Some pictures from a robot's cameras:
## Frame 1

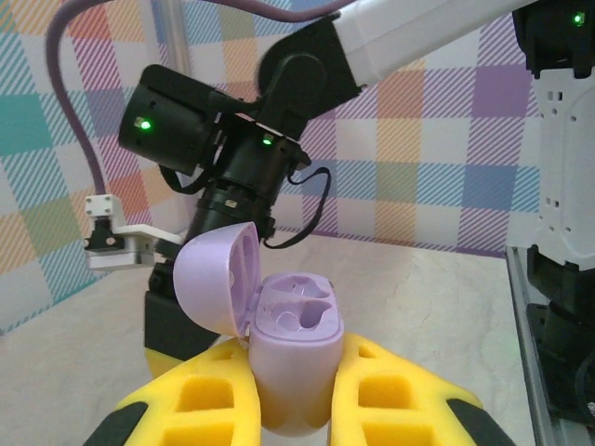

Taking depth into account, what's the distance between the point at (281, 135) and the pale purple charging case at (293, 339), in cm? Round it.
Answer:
Approximately 23 centimetres.
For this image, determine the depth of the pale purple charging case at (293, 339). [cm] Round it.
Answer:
Approximately 7 centimetres.
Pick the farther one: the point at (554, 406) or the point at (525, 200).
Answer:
The point at (525, 200).
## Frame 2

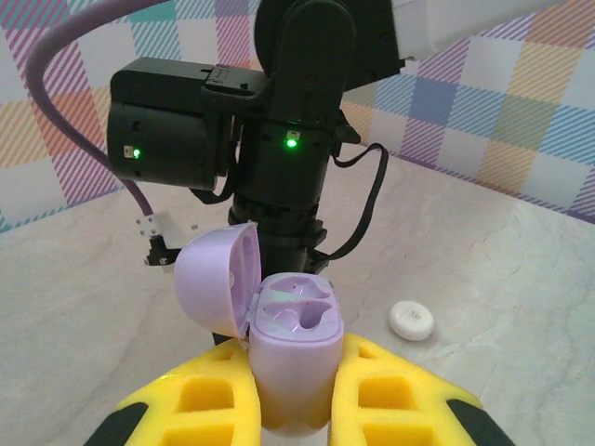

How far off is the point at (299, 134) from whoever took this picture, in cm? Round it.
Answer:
Approximately 20 centimetres.
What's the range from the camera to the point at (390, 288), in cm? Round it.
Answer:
Approximately 46 centimetres.
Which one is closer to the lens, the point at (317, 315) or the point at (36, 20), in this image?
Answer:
The point at (317, 315).
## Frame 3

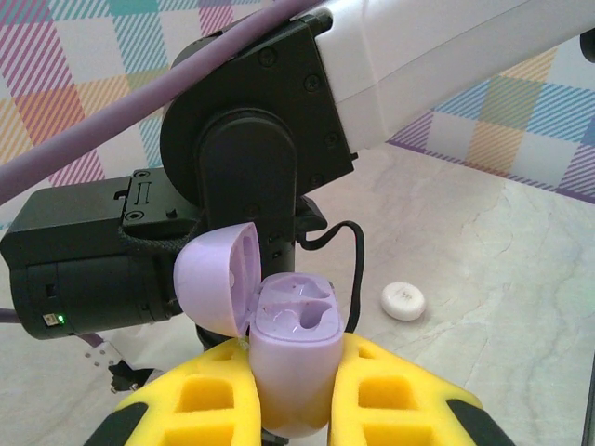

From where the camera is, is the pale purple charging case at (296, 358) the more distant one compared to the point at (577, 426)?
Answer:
No.
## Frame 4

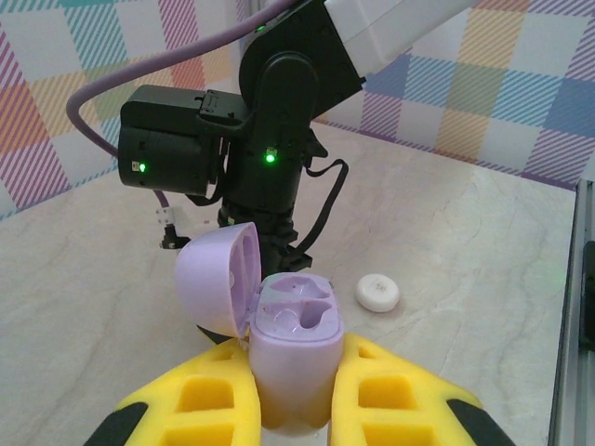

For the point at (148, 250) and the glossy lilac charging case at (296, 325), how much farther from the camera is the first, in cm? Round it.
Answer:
Approximately 41 centimetres.
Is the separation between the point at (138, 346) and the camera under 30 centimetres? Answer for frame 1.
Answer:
No.
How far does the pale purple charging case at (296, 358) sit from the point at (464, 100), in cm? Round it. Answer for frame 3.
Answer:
Approximately 79 centimetres.
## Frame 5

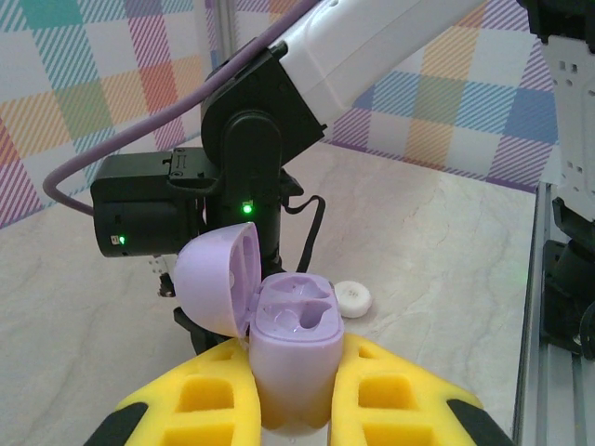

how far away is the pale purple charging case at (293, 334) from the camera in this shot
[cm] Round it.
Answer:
Approximately 7 centimetres.
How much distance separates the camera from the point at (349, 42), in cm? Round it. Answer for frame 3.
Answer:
Approximately 12 centimetres.
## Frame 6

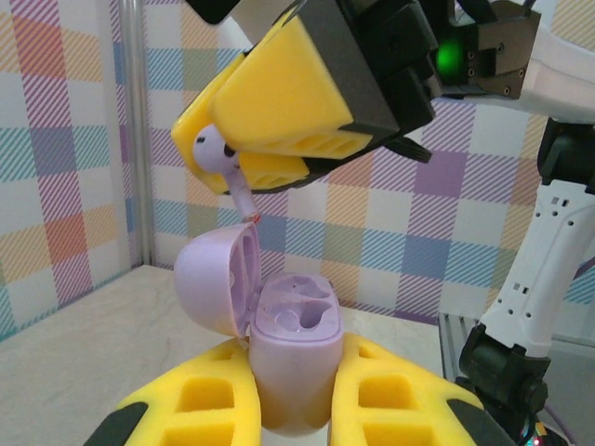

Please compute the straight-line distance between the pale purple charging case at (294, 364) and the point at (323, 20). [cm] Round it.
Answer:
Approximately 10 centimetres.
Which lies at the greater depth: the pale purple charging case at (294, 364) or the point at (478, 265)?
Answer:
The point at (478, 265).
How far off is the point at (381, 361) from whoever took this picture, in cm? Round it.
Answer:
Approximately 7 centimetres.
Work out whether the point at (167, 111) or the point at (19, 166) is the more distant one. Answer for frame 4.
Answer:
The point at (19, 166).
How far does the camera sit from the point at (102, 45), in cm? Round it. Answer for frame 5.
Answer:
Approximately 64 centimetres.
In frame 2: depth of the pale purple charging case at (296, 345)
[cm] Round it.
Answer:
Approximately 7 centimetres.
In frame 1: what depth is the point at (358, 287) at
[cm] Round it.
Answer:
Approximately 62 centimetres.
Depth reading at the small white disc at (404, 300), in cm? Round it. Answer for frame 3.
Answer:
Approximately 40 centimetres.
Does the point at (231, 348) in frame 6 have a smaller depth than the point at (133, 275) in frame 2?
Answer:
Yes.
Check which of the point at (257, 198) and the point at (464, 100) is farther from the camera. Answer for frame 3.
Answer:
The point at (464, 100).
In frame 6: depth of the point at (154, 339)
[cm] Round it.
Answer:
Approximately 63 centimetres.
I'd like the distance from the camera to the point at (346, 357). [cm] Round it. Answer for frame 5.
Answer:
Approximately 8 centimetres.
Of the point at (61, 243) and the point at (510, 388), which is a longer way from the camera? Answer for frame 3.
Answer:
The point at (510, 388).
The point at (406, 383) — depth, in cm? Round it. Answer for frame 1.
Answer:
Approximately 7 centimetres.
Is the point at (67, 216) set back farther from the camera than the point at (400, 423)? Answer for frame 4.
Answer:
Yes.
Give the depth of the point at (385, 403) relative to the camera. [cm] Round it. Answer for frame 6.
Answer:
Approximately 7 centimetres.
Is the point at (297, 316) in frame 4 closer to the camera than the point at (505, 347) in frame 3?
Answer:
Yes.
